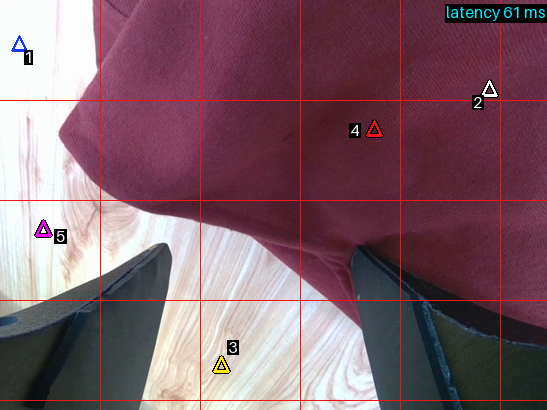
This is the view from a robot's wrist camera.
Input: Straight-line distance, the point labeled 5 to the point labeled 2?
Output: They're about 27.2 cm apart.
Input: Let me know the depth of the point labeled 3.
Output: That's 23.4 cm.
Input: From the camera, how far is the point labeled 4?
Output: The depth is 11.3 cm.
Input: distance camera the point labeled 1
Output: Roughly 19.0 cm from the viewpoint.
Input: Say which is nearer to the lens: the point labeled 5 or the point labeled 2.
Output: It's the point labeled 2.
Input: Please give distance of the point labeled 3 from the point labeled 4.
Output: I get 18.5 cm.
